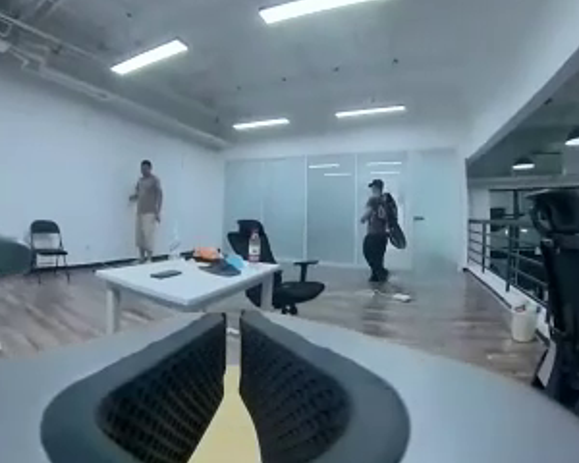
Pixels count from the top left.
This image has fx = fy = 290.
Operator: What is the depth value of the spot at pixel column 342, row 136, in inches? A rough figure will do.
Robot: 247 inches
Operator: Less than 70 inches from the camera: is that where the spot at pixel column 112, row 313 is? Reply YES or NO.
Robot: YES
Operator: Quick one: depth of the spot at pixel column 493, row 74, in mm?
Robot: 3186 millimetres
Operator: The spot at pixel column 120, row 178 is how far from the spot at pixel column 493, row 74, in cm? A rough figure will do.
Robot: 597 centimetres
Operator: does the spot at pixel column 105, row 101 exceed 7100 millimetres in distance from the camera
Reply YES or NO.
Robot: NO
